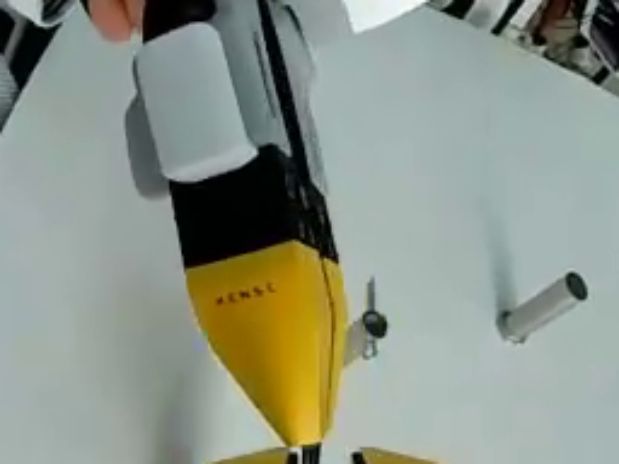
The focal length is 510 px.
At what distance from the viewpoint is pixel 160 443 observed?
0.698ft

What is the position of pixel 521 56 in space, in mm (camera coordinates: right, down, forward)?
(257, -211, 559)

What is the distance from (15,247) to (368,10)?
20.6 centimetres

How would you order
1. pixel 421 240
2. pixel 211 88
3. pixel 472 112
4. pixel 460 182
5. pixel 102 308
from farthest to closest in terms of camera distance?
pixel 472 112, pixel 460 182, pixel 421 240, pixel 102 308, pixel 211 88

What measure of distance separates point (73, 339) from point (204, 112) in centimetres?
17.2

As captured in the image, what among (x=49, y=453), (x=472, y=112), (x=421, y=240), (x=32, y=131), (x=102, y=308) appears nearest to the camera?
(x=49, y=453)

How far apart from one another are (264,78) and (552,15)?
2.432m

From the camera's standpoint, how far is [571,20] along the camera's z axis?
2.016 meters

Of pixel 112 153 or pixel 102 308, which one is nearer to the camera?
pixel 102 308

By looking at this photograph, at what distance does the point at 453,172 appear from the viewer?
0.386m

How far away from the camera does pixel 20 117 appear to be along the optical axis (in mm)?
276

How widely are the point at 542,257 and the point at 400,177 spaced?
5.22 inches

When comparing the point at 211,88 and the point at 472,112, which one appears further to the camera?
the point at 472,112

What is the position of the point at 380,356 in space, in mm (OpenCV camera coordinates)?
(40, 69, 278)

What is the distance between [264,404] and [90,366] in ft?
0.495

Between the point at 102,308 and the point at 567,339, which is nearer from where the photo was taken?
the point at 102,308

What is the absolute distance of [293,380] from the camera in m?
0.102

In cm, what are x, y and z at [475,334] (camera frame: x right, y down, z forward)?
(10.5, 6.5, 31.0)

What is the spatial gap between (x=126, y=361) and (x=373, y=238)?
0.551 feet

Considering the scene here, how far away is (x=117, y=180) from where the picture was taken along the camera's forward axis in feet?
0.915

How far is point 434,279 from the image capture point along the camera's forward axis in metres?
0.322

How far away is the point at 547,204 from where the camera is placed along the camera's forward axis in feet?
1.358

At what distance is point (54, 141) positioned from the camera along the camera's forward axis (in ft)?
0.907
